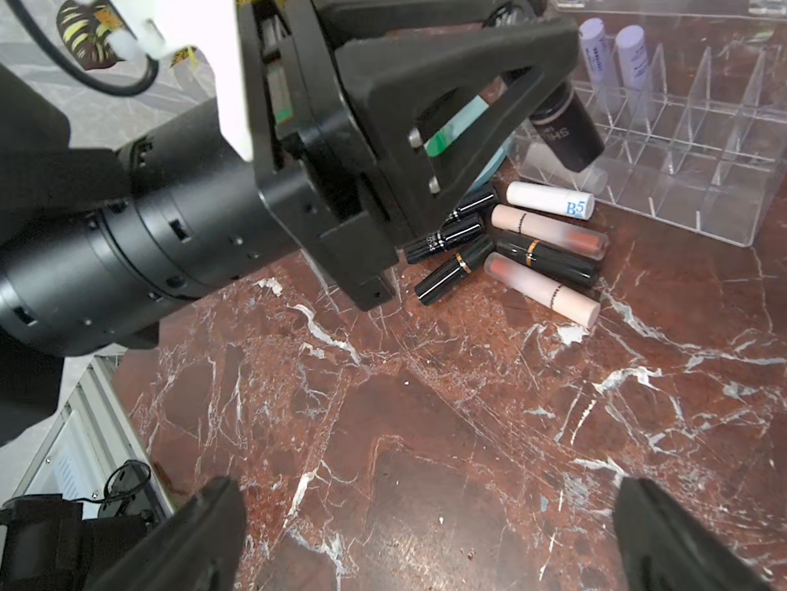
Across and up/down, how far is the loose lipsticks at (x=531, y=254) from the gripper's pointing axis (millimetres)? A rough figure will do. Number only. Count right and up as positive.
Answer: (+78, -65)
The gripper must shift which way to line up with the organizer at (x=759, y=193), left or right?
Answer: right
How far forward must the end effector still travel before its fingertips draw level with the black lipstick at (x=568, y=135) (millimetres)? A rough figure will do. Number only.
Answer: 115
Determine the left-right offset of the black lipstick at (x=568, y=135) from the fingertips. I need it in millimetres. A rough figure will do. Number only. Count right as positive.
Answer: +56
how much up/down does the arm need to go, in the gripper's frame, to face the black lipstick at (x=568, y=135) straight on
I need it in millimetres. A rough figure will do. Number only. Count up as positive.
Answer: +47
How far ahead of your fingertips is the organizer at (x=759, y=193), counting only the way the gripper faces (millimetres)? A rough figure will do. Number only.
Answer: 208
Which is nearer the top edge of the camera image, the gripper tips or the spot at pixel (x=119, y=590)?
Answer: the gripper tips
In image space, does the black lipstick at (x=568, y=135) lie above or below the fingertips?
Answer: above
